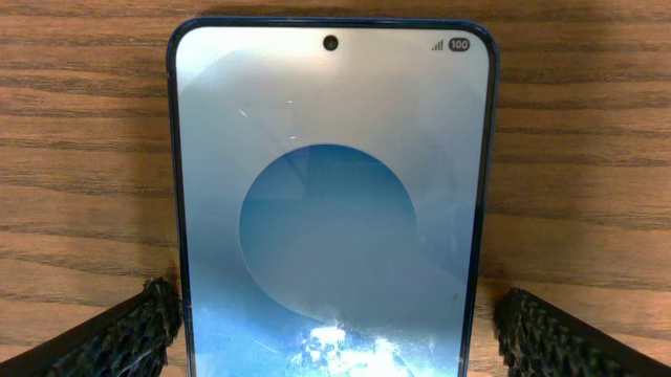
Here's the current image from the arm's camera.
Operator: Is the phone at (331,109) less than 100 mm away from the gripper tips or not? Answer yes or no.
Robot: Yes
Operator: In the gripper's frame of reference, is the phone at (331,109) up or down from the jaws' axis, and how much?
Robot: Up: 54 mm
